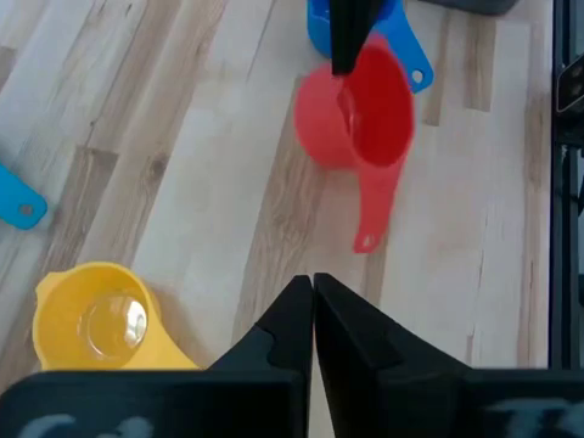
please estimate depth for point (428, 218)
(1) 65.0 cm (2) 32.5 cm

(2)

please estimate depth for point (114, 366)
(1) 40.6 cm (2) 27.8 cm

(2)

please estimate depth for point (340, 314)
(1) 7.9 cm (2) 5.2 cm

(1)

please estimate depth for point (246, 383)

3.4 cm

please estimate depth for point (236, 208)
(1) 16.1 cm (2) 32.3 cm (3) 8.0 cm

(2)

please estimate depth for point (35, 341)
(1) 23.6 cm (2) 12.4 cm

(1)

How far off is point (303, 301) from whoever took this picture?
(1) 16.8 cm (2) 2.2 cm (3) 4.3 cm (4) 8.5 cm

(4)

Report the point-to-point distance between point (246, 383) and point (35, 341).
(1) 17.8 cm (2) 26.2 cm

(2)

